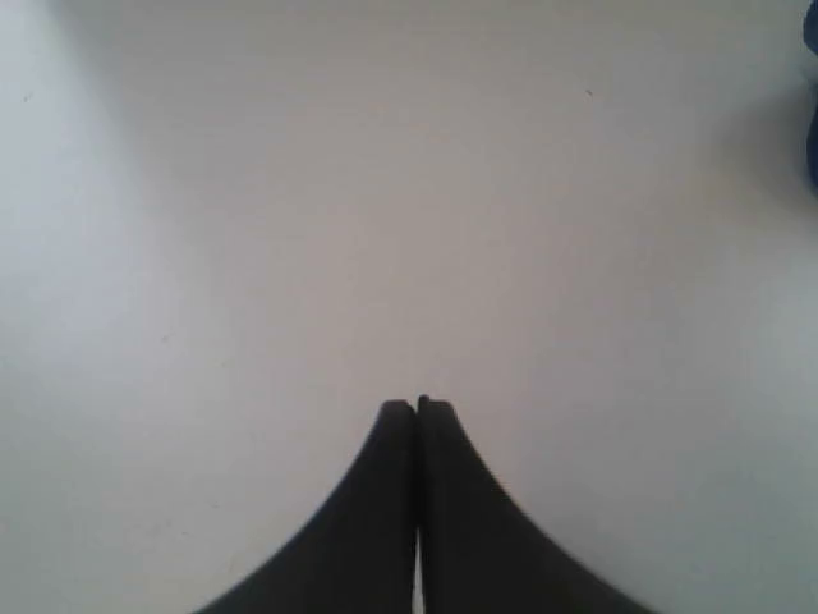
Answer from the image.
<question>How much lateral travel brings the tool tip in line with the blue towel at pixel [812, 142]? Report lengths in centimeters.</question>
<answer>Roughly 21.2 centimeters right.</answer>
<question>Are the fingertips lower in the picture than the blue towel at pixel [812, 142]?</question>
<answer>Yes.</answer>
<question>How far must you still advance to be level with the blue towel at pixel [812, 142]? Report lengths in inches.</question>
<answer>About 9.4 inches along the axis.</answer>
